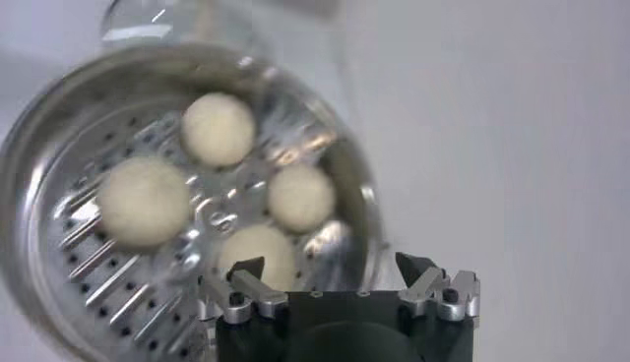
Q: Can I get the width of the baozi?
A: Approximately 72mm
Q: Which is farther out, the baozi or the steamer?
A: The baozi
